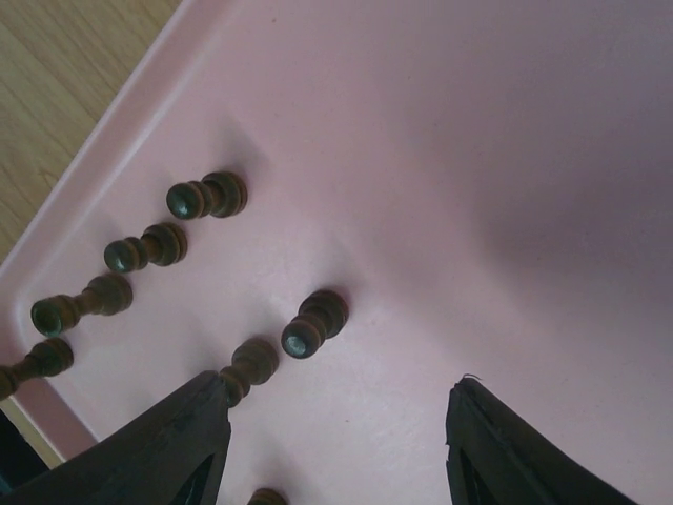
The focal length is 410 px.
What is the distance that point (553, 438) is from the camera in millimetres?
127

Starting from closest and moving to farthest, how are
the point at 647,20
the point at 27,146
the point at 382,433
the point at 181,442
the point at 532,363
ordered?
the point at 181,442
the point at 647,20
the point at 532,363
the point at 382,433
the point at 27,146

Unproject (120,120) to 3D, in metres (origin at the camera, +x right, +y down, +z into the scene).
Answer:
(-0.073, -0.044, 0.138)

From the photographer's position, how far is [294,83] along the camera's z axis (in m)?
0.127

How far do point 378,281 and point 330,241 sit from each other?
20mm

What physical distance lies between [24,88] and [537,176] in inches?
7.48

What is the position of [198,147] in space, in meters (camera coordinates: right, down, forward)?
(-0.048, -0.036, 0.141)

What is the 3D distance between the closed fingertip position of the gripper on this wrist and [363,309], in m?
0.044

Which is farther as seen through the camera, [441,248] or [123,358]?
[123,358]

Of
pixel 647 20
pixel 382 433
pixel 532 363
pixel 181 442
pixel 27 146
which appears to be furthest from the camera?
pixel 27 146

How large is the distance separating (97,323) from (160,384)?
0.038 m

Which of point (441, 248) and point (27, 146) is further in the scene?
point (27, 146)

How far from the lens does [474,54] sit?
0.365ft

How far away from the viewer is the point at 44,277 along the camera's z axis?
176mm

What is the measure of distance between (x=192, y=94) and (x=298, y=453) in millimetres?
136

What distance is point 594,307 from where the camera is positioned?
0.380ft

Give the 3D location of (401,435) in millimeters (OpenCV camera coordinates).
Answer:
(22, 64, 142)

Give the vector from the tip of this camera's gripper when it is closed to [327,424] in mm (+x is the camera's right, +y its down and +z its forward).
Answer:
(-5, 29, 55)

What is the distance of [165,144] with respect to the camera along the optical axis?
14.5 cm

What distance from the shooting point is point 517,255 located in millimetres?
119

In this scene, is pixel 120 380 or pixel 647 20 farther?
pixel 120 380

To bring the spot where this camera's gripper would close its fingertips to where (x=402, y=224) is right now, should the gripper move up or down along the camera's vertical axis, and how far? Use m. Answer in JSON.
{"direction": "up", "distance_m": 0.042}

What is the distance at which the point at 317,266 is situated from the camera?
0.453 feet

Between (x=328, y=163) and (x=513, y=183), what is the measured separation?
55 mm

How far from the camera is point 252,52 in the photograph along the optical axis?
0.129 metres

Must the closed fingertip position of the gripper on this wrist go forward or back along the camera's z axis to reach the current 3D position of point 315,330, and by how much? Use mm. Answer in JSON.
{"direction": "forward", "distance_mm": 22}

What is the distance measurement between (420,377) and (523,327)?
1.43 inches
